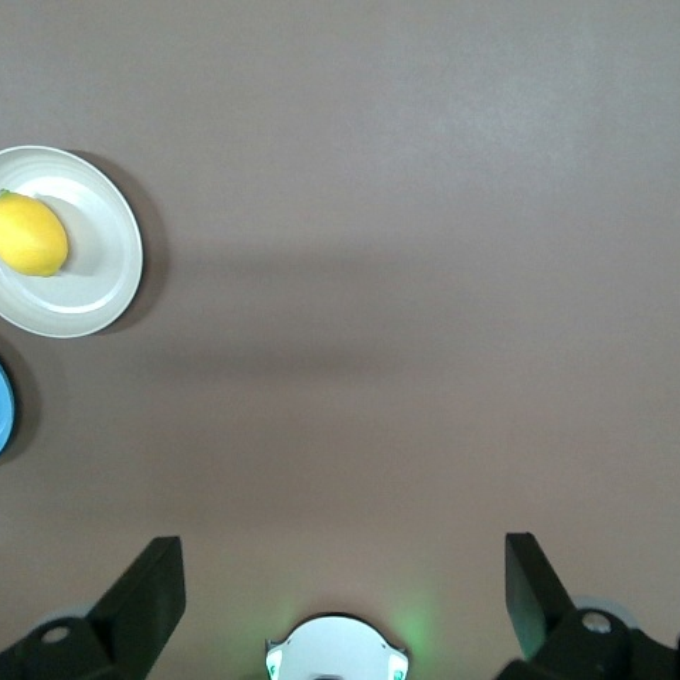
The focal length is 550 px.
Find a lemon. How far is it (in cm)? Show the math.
Location: (29, 234)
Edge pixels: (2, 259), (52, 209)
Size in the image = √((52 - 2)² + (259 - 209)²) = 71 px
Actual size ≈ 6.8 cm
Distance = focal length · actual size / size in the image = 550 · 6.8 / 71 = 52.7 cm
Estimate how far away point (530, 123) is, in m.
0.531
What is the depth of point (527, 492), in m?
0.646
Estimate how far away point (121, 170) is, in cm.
56.3
